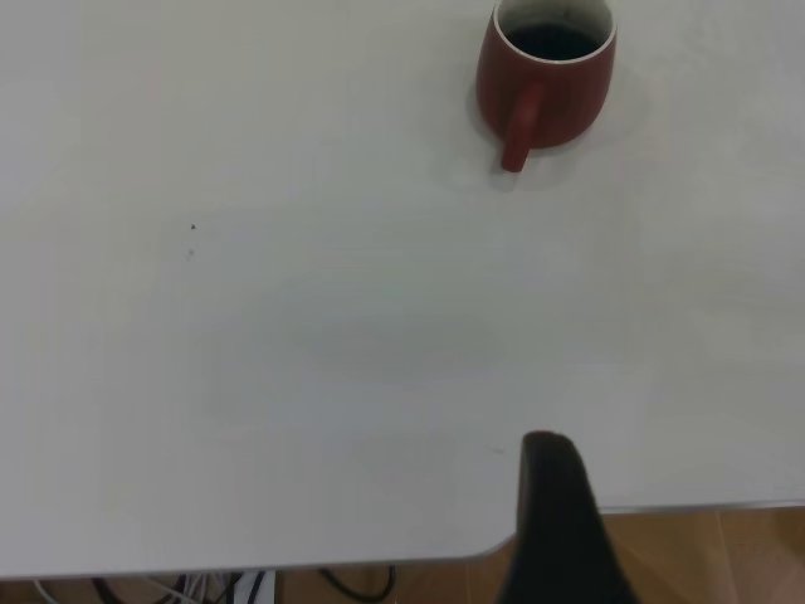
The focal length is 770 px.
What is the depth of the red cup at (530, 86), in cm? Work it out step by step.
Actual size ≈ 9.2 cm
Endpoints: (477, 86), (608, 86)
Size in the image = 608 − 477 = 131 px
Depth = focal length × actual size / size in the image = 770 × 9.2 / 131 = 54.1 cm
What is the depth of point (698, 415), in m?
0.490
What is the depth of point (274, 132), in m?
0.584
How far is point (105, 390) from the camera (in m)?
0.500
